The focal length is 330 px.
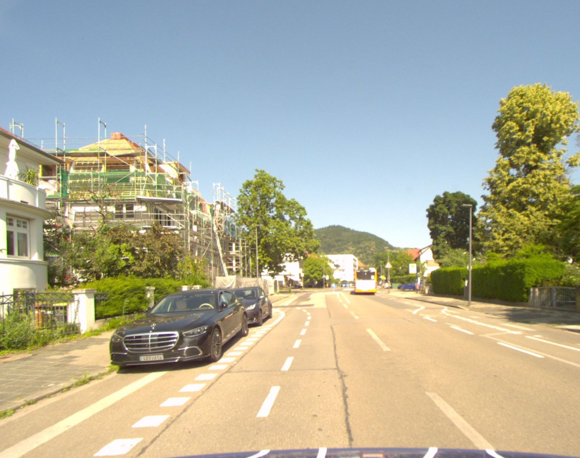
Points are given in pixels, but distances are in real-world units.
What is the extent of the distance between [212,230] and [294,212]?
13847 millimetres

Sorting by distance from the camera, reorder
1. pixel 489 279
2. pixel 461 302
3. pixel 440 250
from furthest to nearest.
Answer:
pixel 440 250, pixel 461 302, pixel 489 279

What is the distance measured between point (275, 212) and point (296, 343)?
147 feet

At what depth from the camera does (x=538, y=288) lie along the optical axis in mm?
15181

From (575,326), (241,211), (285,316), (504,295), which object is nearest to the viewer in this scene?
(575,326)

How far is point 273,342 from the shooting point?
8.90 metres

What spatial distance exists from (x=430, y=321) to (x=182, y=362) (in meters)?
10.0

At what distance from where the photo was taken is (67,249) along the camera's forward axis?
54.8 feet

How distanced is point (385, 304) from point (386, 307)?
2.98m

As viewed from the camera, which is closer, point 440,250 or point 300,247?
point 440,250

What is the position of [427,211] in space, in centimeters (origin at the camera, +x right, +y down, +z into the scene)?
(1863, -228, 4289)

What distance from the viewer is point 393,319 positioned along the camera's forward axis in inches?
510

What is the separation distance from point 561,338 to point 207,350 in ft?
32.6

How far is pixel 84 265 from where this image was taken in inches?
788

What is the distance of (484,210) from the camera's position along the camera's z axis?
103 ft

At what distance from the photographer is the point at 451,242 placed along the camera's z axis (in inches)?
1506

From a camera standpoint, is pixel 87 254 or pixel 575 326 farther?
pixel 87 254

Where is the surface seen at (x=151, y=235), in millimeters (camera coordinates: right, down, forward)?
(-8472, 592, 21573)

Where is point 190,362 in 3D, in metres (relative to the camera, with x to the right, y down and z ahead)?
(-1.79, 2.43, 5.82)

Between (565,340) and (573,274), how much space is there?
1025 centimetres

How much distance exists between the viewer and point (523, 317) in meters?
12.8

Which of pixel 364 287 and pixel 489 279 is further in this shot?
pixel 364 287

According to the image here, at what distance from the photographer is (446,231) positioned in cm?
3891
